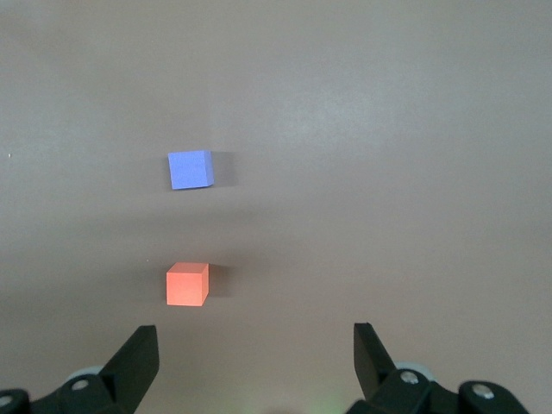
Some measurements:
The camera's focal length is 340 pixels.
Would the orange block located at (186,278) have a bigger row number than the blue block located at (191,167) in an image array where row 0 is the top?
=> yes
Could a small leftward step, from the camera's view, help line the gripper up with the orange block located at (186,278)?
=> yes
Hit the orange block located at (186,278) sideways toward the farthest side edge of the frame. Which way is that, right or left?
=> right
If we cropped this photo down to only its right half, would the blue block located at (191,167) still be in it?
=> no
